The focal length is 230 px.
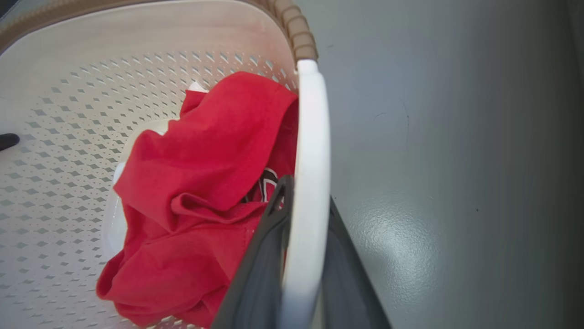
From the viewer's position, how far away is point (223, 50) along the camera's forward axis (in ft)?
0.621

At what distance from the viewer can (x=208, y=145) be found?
0.507ft

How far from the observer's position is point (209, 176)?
0.500 feet

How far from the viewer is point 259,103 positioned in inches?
6.17

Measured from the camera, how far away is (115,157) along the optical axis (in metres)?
0.239

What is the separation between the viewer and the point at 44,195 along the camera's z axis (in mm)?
208
